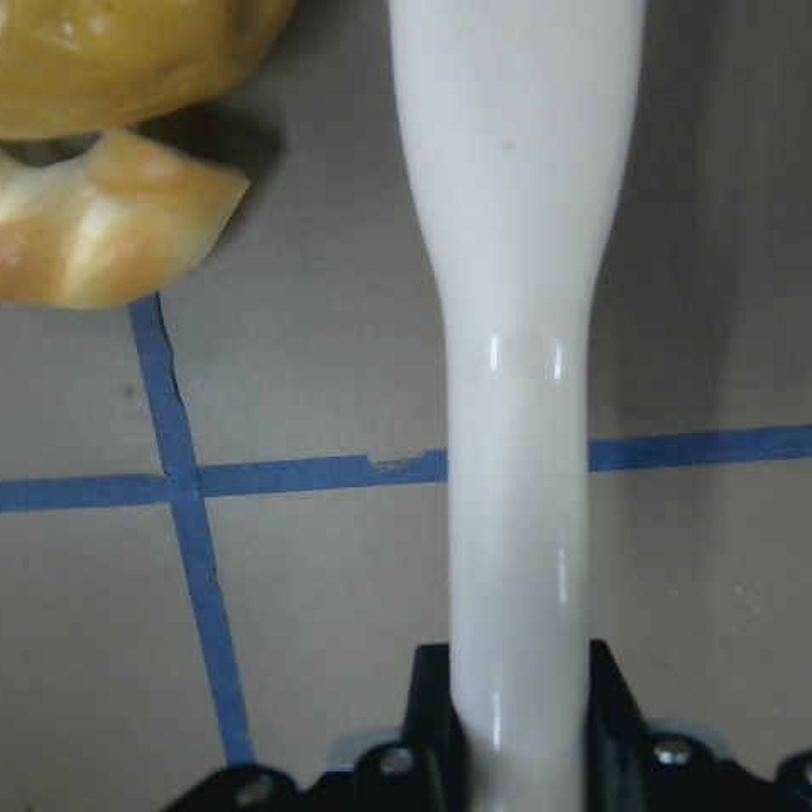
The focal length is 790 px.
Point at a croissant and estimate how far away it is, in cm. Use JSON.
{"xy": [85, 232], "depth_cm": 17.9}
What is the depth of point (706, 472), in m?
0.22
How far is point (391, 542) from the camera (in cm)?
23.2
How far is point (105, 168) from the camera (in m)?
0.18
